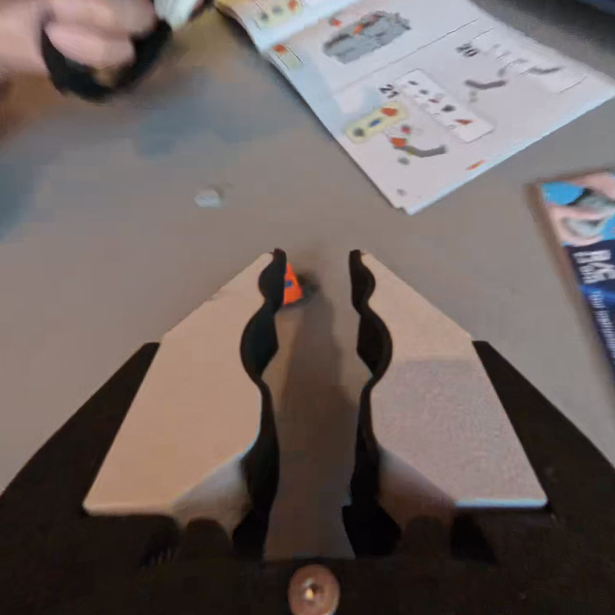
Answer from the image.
Q: Can you tell me which is farther away, the spot at 240,79 or the spot at 378,511?
A: the spot at 240,79
Q: Can you tell me which is farther away, the spot at 351,66 or the spot at 391,428?
A: the spot at 351,66
Q: Can you tell me which is farther away, the spot at 459,493 or the spot at 80,84?
A: the spot at 80,84
Q: Give the depth of the spot at 437,444 relative to the camera.
A: approx. 2.8 inches
